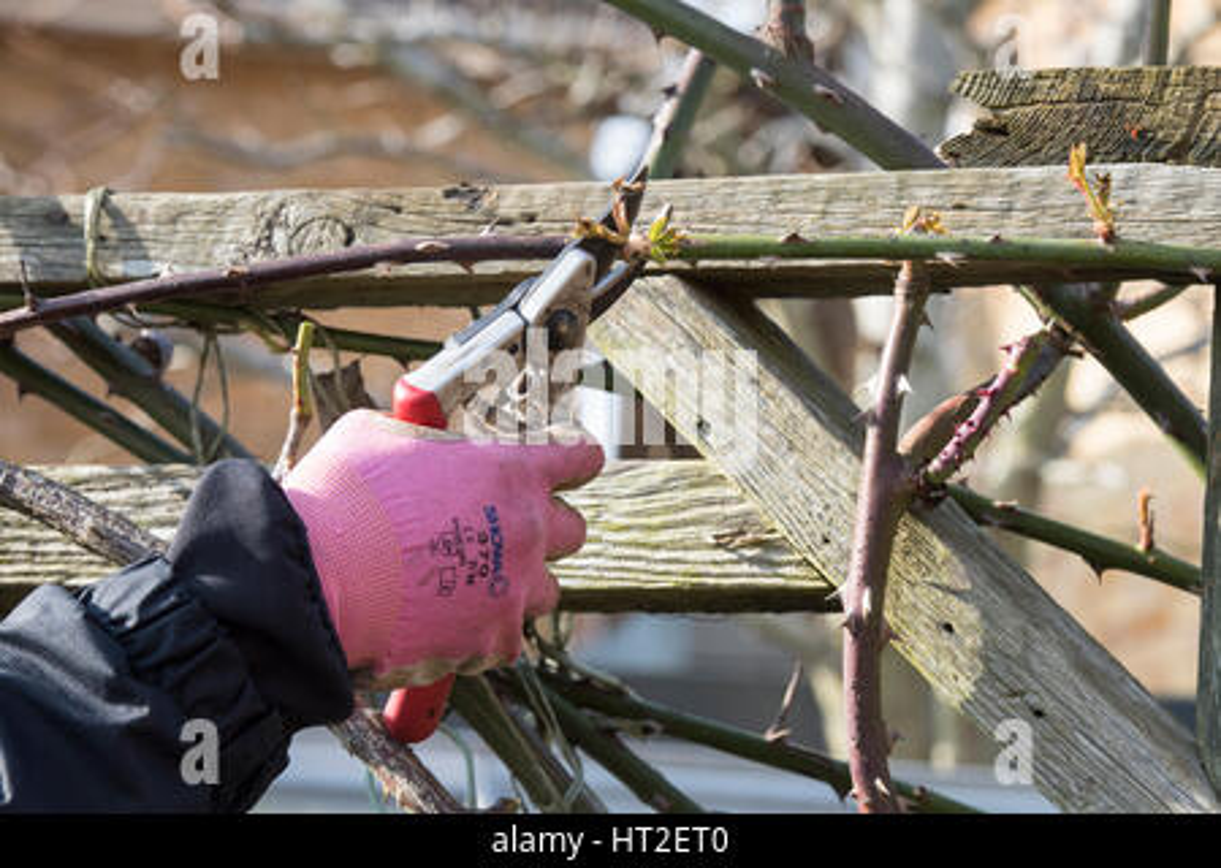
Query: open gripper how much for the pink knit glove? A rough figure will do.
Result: 9 cm.
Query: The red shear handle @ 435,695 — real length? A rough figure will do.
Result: 13 cm.
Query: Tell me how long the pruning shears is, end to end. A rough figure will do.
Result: 21 cm.
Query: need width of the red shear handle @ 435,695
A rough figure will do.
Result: 2 cm.
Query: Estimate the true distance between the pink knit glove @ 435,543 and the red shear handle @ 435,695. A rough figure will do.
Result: 11 cm.
